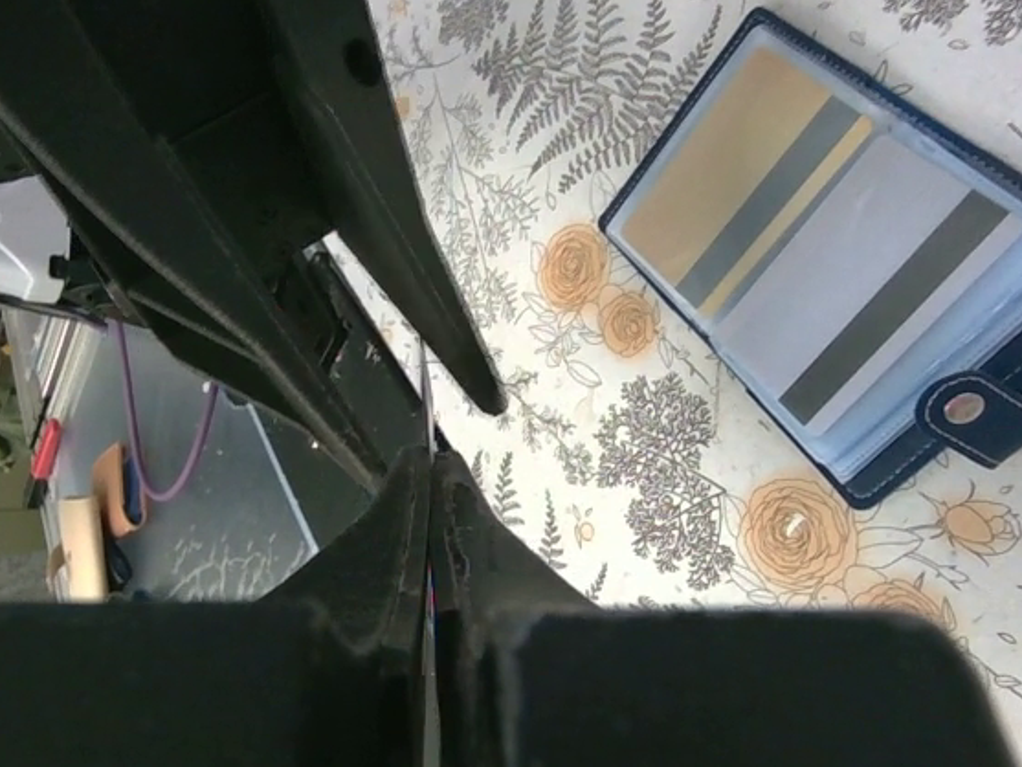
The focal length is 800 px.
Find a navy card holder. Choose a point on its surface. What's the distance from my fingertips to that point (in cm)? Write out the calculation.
Where the fingertips would meet: at (434, 459), depth ≈ 14.9 cm
Navy card holder: at (881, 274), depth ≈ 24.9 cm
Forward = object depth − fingertip depth = 24.9 − 14.9 = 10.0 cm
Right of the fingertips ≈ 14.1 cm
Down from the fingertips ≈ -4.6 cm
Straight-line distance = √(forward² + right² + down²) = √(10.0² + 14.1² + (-4.6)²) = 17.9 cm
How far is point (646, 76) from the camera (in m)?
0.337
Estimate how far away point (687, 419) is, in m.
0.310
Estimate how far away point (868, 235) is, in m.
0.254
